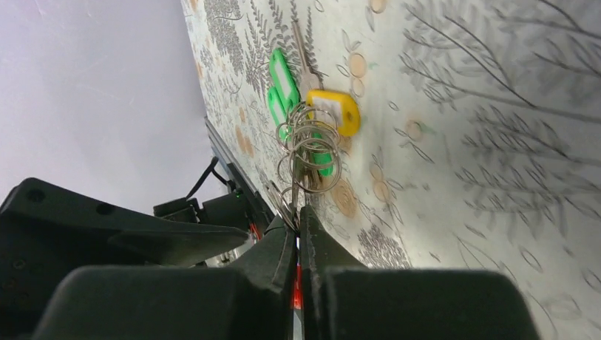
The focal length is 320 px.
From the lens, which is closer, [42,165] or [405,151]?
[405,151]

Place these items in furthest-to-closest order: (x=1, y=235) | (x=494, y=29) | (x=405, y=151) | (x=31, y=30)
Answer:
(x=31, y=30)
(x=1, y=235)
(x=405, y=151)
(x=494, y=29)

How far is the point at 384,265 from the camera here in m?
0.18

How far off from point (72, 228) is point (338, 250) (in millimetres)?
151

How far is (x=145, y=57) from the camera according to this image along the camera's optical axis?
594 millimetres

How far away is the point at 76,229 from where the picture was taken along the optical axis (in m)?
0.17

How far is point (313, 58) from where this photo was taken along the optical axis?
18.1cm

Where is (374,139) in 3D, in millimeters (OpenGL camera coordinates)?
(35, 14, -150)

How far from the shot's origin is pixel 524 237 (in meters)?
0.10

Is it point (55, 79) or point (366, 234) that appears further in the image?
point (55, 79)

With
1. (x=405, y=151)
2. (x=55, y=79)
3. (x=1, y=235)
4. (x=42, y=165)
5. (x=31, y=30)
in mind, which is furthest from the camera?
(x=42, y=165)

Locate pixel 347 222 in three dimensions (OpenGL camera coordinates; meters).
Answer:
(0.030, -0.033, -0.202)

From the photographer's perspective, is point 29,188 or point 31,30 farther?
point 31,30

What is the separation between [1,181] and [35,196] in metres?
0.59

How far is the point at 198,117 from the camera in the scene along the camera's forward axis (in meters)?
0.69

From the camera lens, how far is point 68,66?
0.55m

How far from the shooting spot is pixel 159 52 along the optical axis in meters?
0.60

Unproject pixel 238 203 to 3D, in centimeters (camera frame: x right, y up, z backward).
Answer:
(-8.6, -4.7, -44.3)

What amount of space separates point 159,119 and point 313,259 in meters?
0.66

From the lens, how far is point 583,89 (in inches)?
2.83

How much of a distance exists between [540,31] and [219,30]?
0.34 metres

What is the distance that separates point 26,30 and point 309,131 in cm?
59.1

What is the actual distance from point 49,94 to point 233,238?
1.900 feet
